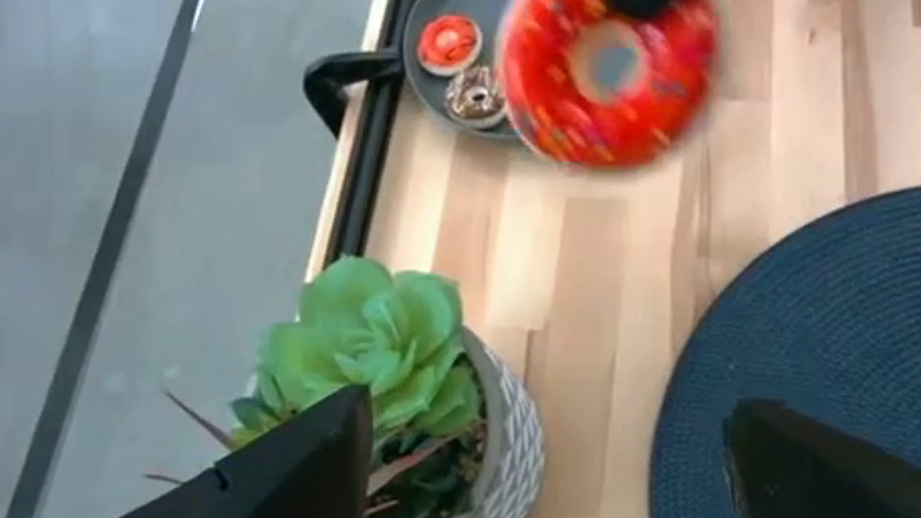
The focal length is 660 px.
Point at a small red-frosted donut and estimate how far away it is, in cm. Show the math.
Location: (599, 130)
Edges: (509, 10), (696, 108)
Size in the image = √((696 − 509)² + (108 − 10)²) = 211 px
Actual size ≈ 4.4 cm
Depth = focal length × actual size / size in the image = 660 × 4.4 / 211 = 13.8 cm
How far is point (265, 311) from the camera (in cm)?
150.3
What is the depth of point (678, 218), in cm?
42.6
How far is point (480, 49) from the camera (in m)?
0.49
